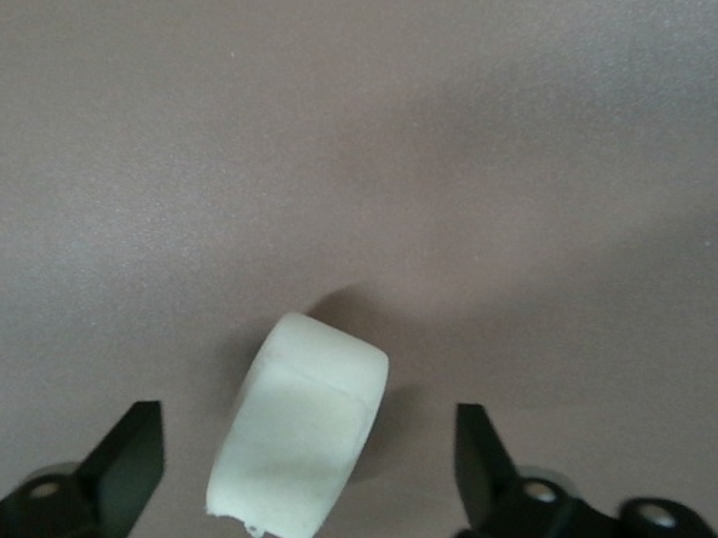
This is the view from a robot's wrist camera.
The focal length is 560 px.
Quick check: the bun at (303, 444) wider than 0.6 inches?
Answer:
yes
